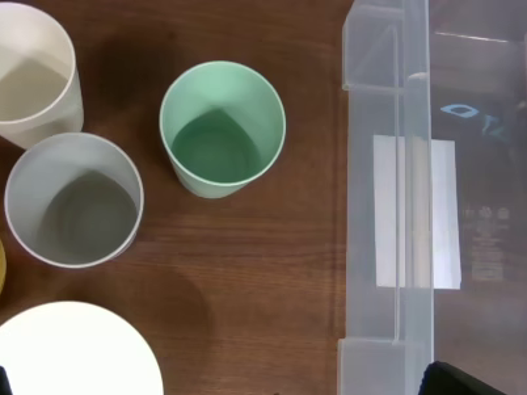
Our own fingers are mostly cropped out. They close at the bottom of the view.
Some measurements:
### What distance along the pointing axis separates the jaws from the container at (492,84)? Tell me briefly.
Close to 0.326 metres.

### For the fingers to point straight at the container at (492,84), how much horizontal and vertical travel is needed? Answer in a sentence.
Move 0.240 metres right and 0.029 metres up to align with the container at (492,84).

